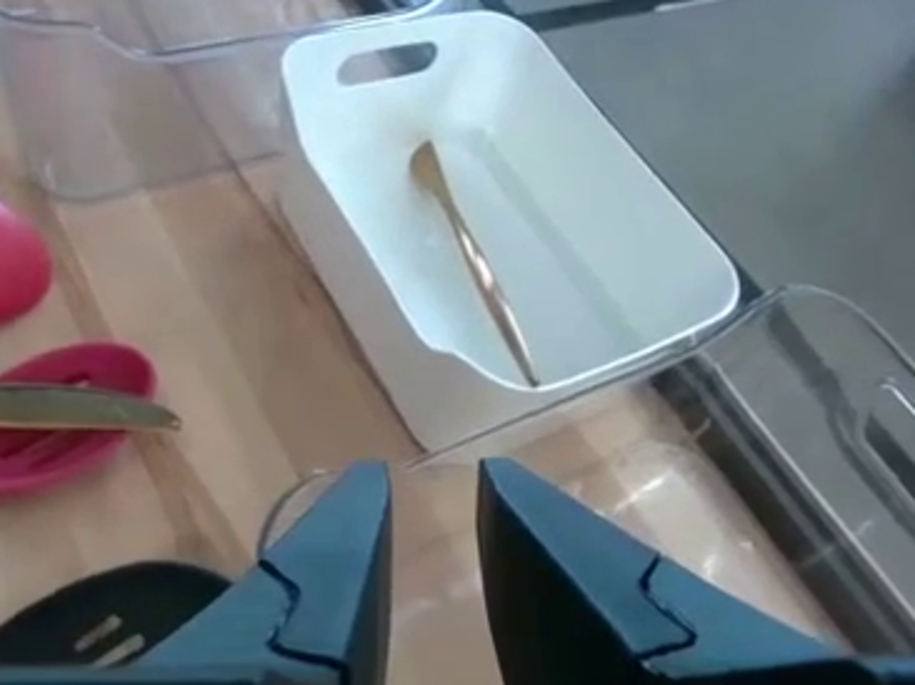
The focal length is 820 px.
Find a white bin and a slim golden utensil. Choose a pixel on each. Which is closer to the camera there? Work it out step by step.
White bin: pixel (616, 276), depth ≈ 39.5 cm
Slim golden utensil: pixel (421, 163), depth ≈ 43.8 cm
Depths: 39.5 < 43.8
Answer: white bin
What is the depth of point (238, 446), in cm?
34.0
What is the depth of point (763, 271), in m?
1.78
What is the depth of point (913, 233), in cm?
195.3
